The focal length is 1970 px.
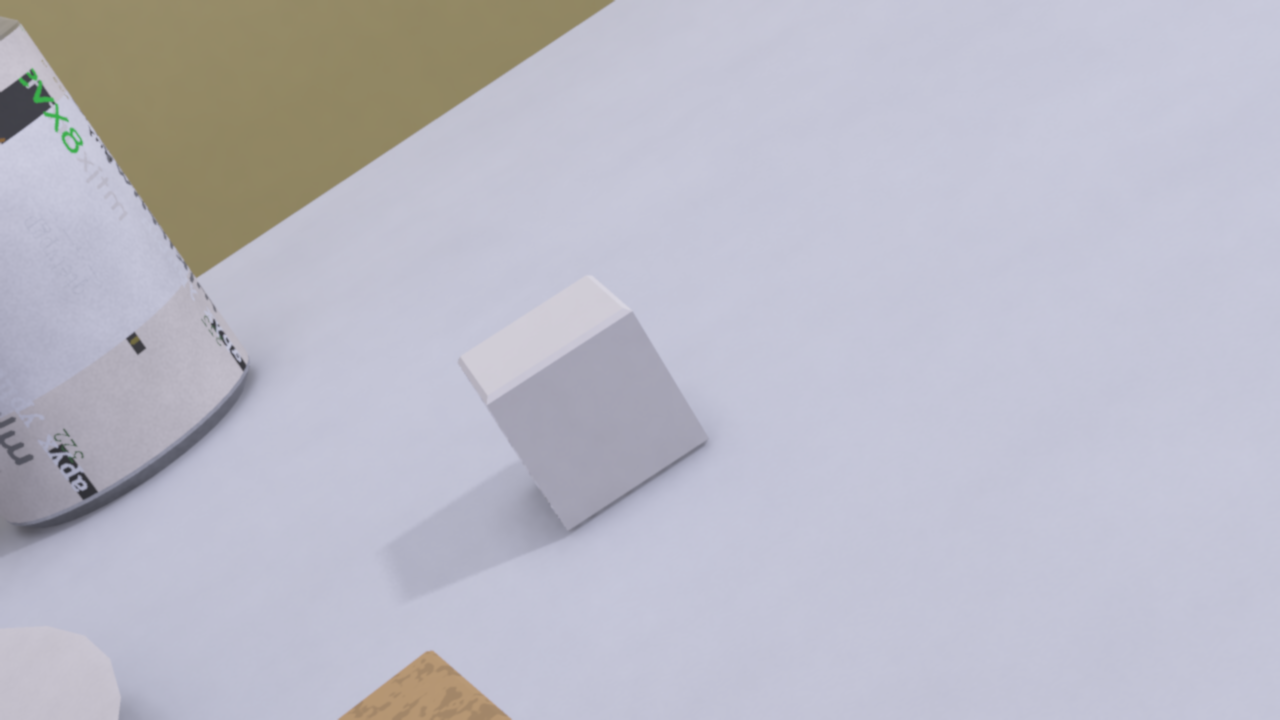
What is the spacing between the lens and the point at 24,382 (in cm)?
46.5

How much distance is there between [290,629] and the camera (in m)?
0.35

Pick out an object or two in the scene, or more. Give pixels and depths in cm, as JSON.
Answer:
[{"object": "cube", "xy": [583, 400], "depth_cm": 32.2}]

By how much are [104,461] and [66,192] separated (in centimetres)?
6.5

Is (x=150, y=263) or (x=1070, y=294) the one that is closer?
(x=1070, y=294)

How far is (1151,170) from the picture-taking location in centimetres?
33.2

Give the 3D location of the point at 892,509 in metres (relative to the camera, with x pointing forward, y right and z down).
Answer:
(0.279, 0.036, 0.021)

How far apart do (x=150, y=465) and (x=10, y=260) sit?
0.06 metres

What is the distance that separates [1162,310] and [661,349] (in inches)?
4.57

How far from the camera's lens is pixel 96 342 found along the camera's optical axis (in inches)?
18.43

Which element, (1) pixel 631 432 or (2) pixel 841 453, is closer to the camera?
(2) pixel 841 453

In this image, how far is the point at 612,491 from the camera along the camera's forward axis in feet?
1.07

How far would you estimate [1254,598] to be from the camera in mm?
219

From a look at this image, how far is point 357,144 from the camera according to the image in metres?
0.86

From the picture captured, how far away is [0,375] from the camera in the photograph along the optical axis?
464 mm

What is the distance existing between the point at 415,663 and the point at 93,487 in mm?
270

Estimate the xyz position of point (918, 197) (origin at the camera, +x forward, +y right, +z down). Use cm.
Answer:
(37.7, 5.3, -3.1)
